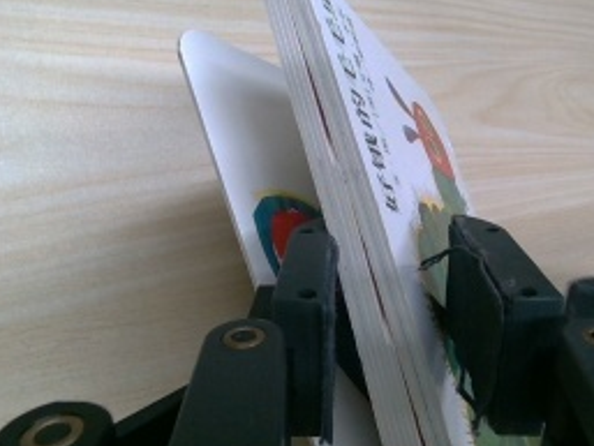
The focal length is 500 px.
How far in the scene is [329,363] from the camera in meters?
0.08

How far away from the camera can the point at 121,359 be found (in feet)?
0.47

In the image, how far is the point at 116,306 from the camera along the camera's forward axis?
0.15m

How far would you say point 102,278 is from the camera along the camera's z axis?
0.488 feet

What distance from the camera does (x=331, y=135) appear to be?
0.309ft

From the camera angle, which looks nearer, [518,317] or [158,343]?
[518,317]

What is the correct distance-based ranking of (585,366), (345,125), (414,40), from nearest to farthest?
(585,366)
(345,125)
(414,40)

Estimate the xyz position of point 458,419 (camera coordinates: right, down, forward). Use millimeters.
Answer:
(29, 35, 86)

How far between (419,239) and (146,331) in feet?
0.28

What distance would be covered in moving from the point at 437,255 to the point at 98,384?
9.7 centimetres

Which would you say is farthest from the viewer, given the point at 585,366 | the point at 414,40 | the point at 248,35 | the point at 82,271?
the point at 414,40

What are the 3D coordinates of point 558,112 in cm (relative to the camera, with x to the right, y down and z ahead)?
(15.2, -6.5, 27.8)

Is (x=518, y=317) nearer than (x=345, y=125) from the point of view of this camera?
Yes

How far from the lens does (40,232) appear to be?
14.6 centimetres

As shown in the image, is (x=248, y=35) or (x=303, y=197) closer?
(x=303, y=197)

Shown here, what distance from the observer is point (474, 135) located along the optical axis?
0.24 meters

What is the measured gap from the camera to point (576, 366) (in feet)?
0.20

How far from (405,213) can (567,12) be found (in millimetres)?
305

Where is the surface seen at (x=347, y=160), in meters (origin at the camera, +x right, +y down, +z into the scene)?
(0.010, -0.012, 0.092)

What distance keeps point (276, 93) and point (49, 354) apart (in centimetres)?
9.5

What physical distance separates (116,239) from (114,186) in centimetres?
1.7

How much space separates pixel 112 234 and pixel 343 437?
95 millimetres

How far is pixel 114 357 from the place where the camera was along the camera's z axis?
14.3 cm
